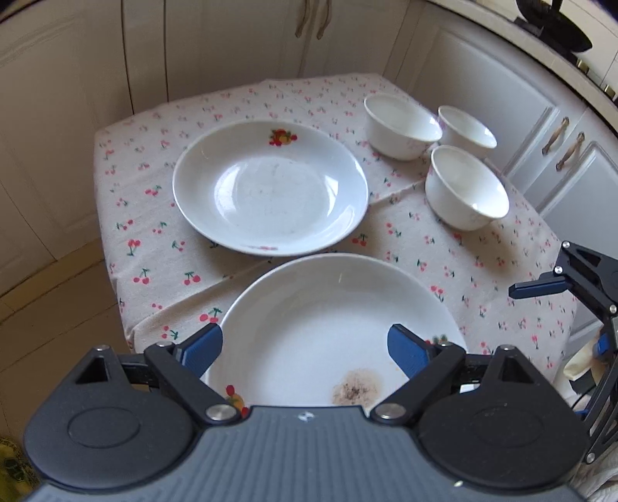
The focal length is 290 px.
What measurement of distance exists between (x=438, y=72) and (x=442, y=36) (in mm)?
131

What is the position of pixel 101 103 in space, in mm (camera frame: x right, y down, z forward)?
(-430, -329, 422)

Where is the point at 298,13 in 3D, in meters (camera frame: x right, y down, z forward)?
(-0.017, -0.611, 0.518)

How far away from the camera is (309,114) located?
0.371 meters

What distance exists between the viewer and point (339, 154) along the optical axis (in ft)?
0.951

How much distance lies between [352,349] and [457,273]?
0.149 m

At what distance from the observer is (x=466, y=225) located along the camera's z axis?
0.277 m

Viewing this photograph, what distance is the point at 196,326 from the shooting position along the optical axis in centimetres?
20.0

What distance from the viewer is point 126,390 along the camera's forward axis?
0.202ft

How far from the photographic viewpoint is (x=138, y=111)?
0.504m

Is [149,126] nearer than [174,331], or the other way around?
[174,331]

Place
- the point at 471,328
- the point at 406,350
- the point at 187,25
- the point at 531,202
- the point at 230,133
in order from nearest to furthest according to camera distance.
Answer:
1. the point at 406,350
2. the point at 471,328
3. the point at 230,133
4. the point at 187,25
5. the point at 531,202

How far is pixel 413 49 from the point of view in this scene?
72.1 centimetres

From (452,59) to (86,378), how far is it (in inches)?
39.95

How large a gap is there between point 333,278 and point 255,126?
19.6 centimetres

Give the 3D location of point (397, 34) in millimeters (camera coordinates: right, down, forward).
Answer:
(314, -770, 723)

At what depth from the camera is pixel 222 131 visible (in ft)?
0.898

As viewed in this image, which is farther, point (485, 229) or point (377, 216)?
point (485, 229)

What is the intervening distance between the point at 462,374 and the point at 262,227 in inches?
8.10

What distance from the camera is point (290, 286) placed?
0.646ft

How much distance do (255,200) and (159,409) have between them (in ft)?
0.761

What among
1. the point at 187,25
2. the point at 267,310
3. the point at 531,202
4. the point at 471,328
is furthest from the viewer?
the point at 531,202

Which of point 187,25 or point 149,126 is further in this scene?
point 187,25
